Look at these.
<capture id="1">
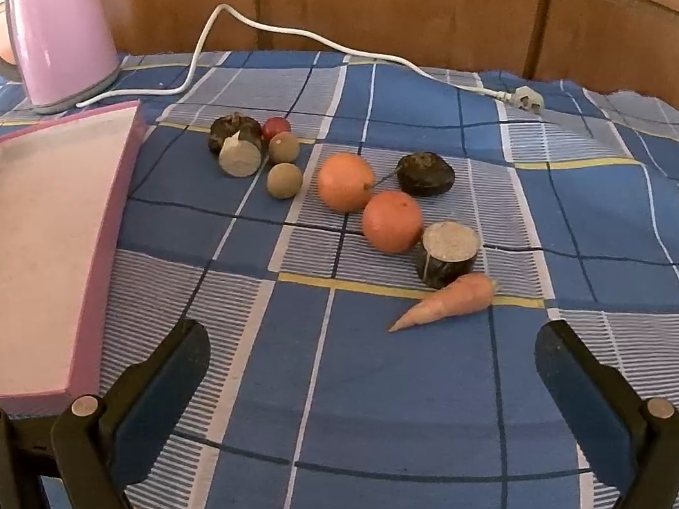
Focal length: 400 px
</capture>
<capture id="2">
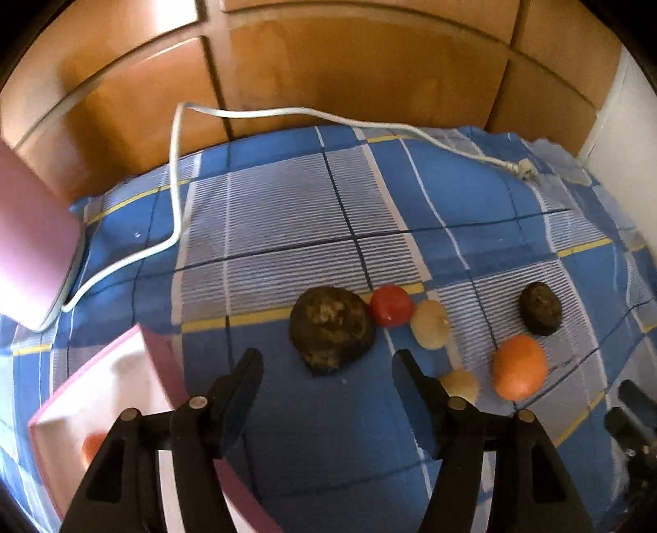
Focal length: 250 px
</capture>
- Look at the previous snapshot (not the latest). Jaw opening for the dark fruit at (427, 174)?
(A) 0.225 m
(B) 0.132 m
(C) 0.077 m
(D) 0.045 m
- (D) 0.045 m
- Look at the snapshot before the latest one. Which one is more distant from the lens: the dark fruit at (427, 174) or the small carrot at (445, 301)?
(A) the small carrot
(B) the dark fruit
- (B) the dark fruit
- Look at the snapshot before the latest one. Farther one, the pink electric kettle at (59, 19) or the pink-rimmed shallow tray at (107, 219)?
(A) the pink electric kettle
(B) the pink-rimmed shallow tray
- (A) the pink electric kettle
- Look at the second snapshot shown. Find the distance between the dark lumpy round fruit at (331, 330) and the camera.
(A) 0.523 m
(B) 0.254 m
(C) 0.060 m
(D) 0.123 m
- (D) 0.123 m
